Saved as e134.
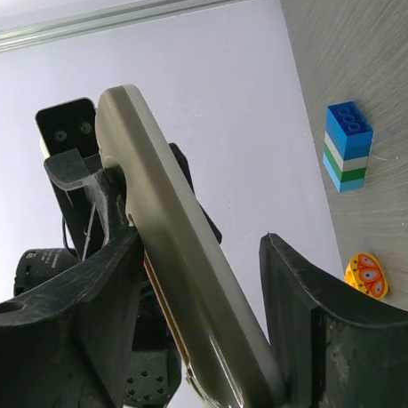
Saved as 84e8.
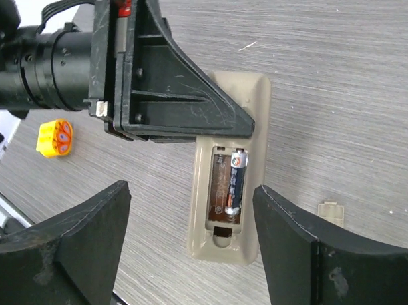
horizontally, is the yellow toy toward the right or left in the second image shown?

left

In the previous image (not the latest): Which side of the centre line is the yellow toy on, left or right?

right

